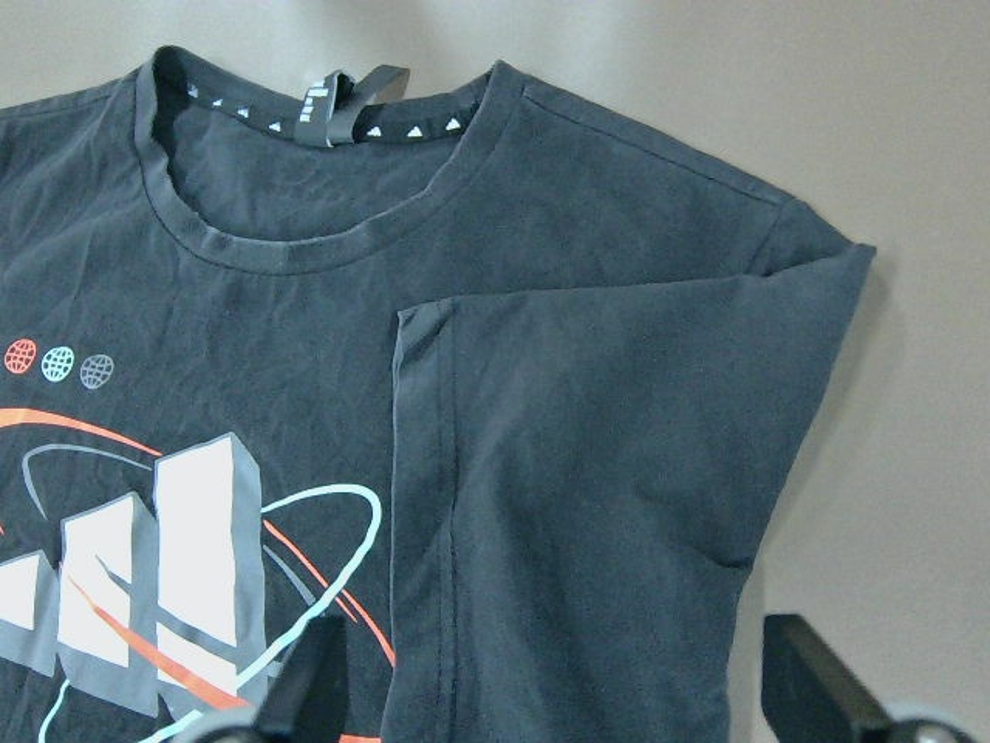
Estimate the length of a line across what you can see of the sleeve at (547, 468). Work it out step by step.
Physical size ≈ 13.4 cm
Edge pixels: (395, 465), (787, 475)
Size in pixels = sqrt((787 - 395)^2 + (475 - 465)^2) = 392 px
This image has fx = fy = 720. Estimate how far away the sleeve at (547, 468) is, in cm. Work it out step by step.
Depth = focal length * physical size / size in pixels = 720 * 13.4 / 392 = 24.6 cm
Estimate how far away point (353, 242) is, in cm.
29.7
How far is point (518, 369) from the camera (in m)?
0.26
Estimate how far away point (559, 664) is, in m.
0.22
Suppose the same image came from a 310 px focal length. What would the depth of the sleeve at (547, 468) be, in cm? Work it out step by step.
Depth = focal length * physical size / size in pixels = 310 * 13.4 / 392 = 10.6 cm
